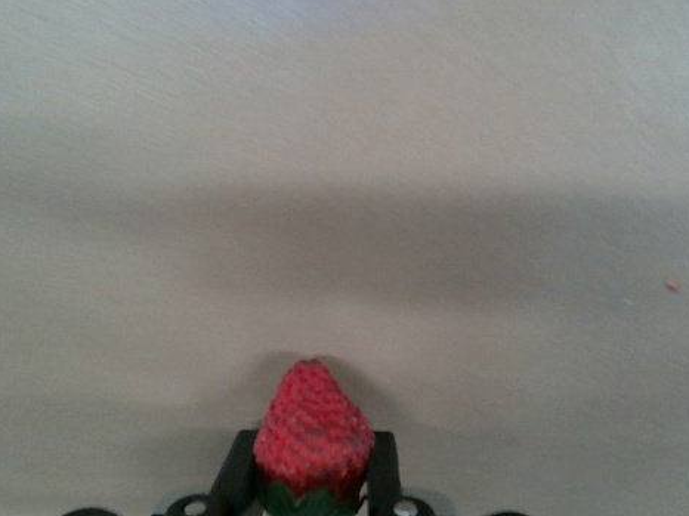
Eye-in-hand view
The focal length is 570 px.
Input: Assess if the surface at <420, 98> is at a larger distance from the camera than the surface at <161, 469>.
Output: No
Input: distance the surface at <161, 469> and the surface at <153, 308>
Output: 49 mm
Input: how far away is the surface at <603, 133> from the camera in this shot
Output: 145 mm
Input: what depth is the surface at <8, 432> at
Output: 162 mm
